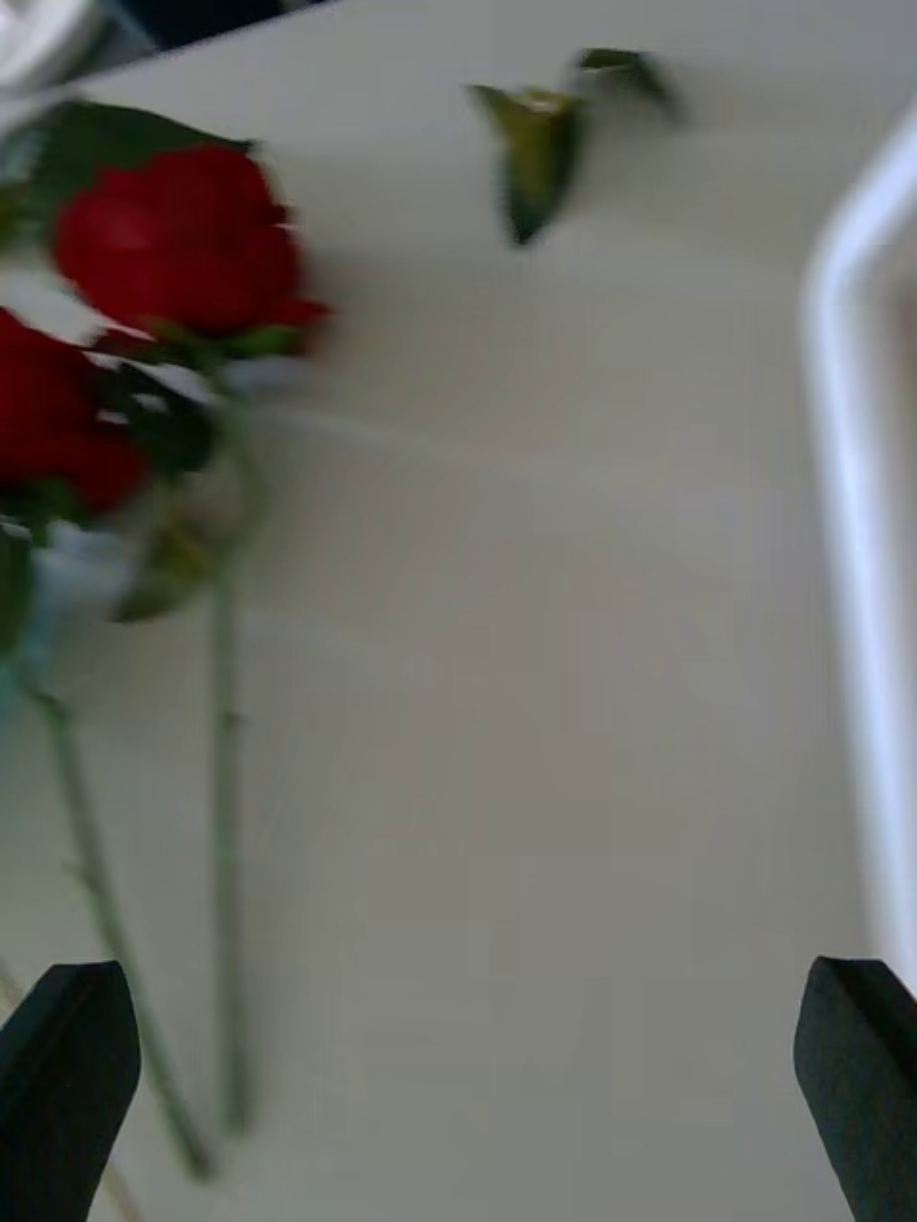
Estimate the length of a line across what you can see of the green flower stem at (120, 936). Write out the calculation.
Actual size ~ 18.9 cm
Edges: (43, 689), (195, 1176)
Apparent size = sqrt((195 - 43)**2 + (1176 - 689)**2) = 510 px
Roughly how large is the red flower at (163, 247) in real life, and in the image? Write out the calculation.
Actual size ~ 8.1 cm
Edges: (58, 263), (289, 229)
Apparent size = sqrt((289 - 58)**2 + (263 - 229)**2) = 233 px
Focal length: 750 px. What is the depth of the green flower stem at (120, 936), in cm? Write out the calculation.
Depth = focal length * actual size / apparent size = 750 * 18.9 / 510 = 27.8 cm
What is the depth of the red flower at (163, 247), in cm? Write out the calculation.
Depth = focal length * actual size / apparent size = 750 * 8.1 / 233 = 26.1 cm
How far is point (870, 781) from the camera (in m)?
0.217
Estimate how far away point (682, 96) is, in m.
0.273
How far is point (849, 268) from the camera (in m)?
0.200
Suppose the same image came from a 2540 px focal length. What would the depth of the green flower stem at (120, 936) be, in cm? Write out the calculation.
Depth = focal length * actual size / apparent size = 2540 * 18.9 / 510 = 94.1 cm
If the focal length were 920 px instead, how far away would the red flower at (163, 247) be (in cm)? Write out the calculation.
Depth = focal length * actual size / apparent size = 920 * 8.1 / 233 = 32.0 cm
